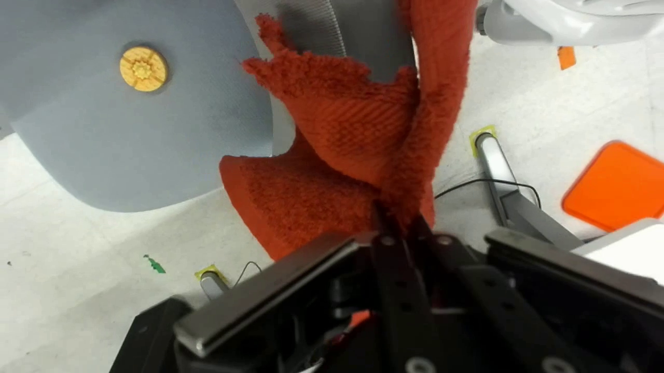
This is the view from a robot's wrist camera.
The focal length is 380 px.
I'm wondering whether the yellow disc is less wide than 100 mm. yes
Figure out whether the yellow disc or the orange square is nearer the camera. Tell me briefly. Closer: the yellow disc
